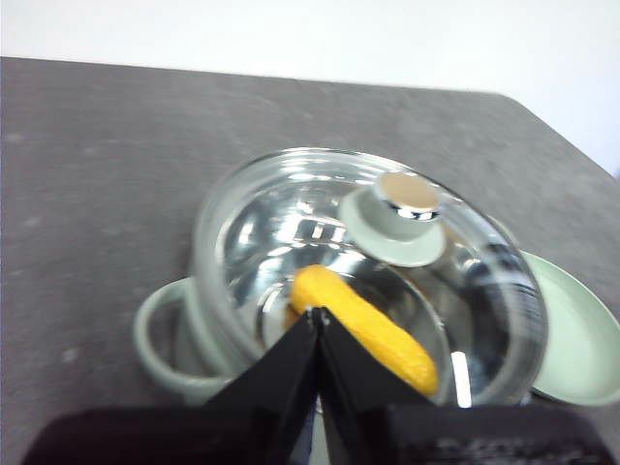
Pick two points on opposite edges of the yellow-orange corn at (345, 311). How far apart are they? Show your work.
Actual span ~ 12.7 cm
Edges: (293, 278), (437, 371)
Apparent span = sqrt((437 - 293)**2 + (371 - 278)**2) = 171 px
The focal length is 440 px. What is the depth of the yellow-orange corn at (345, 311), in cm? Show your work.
Depth = focal length * actual span / apparent span = 440 * 12.7 / 171 = 32.7 cm
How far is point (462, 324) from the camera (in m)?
0.340
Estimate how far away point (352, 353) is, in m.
0.100
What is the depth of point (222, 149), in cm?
58.4
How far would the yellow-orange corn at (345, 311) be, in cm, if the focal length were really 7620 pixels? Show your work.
Depth = focal length * actual span / apparent span = 7620 * 12.7 / 171 = 565.9 cm
